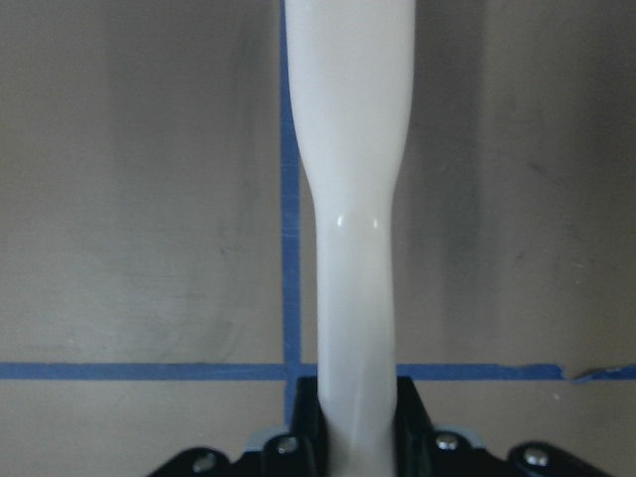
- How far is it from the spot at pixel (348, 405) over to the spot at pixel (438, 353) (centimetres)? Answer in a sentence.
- It's about 14.2 cm.
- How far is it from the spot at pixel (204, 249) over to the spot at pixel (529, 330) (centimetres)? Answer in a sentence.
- It's about 18.5 cm.
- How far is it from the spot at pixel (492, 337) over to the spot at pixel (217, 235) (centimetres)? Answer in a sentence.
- It's about 16.2 cm.
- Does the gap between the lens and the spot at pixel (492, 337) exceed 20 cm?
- Yes.
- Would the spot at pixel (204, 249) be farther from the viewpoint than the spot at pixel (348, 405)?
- Yes.
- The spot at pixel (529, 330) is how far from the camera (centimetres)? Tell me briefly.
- Close to 25.7 cm.
